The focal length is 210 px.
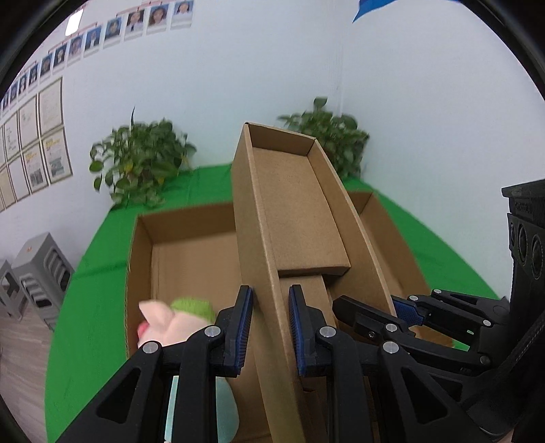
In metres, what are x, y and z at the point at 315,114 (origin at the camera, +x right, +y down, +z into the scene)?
(0.226, -0.631, 0.948)

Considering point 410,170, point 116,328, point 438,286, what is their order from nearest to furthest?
point 116,328 → point 438,286 → point 410,170

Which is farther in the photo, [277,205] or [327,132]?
[327,132]

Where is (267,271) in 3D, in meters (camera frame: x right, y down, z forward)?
(-0.003, 0.020, 0.115)

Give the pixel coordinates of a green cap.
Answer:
(195, 308)

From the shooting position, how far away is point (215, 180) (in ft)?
2.963

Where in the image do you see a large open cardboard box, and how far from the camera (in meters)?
(191, 251), 0.364 meters

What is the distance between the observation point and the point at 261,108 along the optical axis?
0.943 metres

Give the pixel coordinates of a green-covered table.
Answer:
(89, 307)

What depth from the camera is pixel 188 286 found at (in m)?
0.315

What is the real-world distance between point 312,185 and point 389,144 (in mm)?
840

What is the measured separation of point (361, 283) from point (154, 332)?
0.737 ft

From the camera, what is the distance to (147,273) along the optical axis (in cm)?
31.0

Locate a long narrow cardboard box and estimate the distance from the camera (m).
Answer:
[293,204], 0.185 m

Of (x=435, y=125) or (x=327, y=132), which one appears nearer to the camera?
(x=435, y=125)

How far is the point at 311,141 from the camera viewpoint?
21.9 cm

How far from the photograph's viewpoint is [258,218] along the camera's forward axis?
13.0 cm

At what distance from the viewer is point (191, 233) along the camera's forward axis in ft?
1.243

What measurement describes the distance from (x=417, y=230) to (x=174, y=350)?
2.714 feet

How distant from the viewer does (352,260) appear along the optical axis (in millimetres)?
167

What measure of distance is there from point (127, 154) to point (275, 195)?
845 millimetres
